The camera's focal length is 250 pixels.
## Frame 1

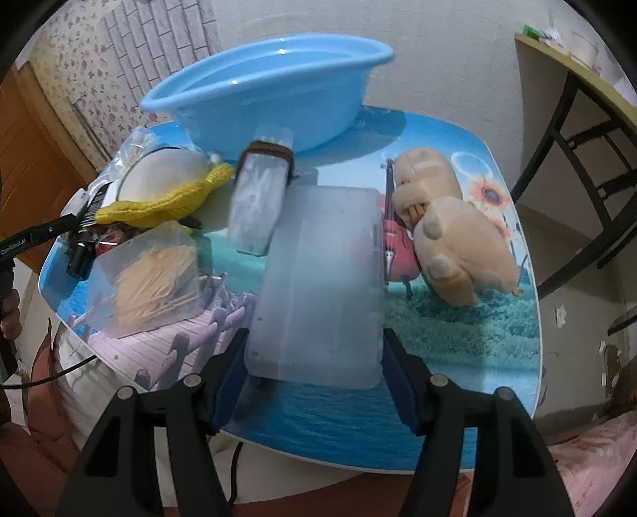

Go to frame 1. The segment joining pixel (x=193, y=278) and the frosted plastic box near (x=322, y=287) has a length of 10 cm.
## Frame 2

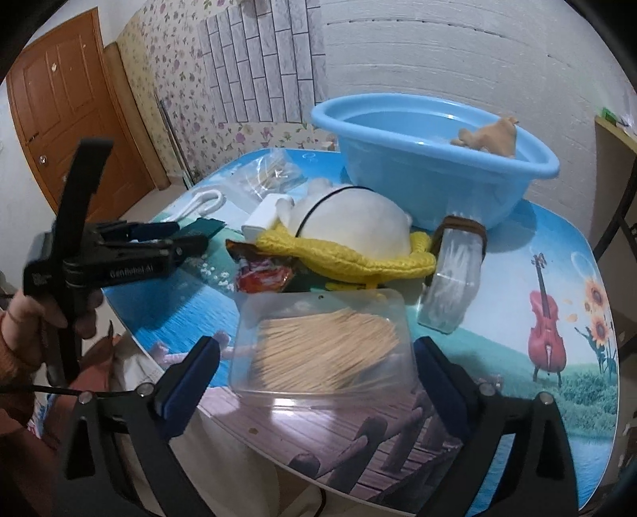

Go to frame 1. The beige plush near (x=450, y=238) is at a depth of 11 cm.
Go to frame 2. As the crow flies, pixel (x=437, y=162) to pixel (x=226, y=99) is 117 cm.
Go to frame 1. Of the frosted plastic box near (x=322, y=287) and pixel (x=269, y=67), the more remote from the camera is pixel (x=269, y=67).
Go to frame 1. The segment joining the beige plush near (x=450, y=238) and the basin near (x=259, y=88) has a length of 14 cm.
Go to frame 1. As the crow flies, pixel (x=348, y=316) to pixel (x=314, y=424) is 6 cm.
